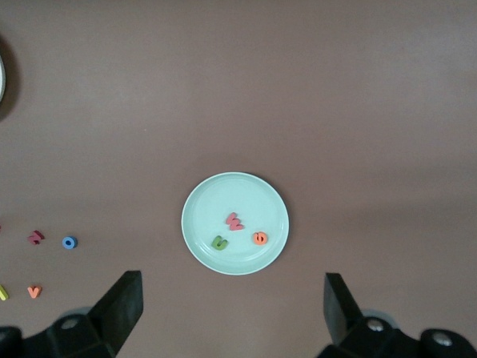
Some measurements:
**How far forward until the jaws are level with the green plate at pixel (239,193)?
1) 41.5 centimeters 2) 81.5 centimeters 3) 58.1 centimeters 4) 29.6 centimeters**
1

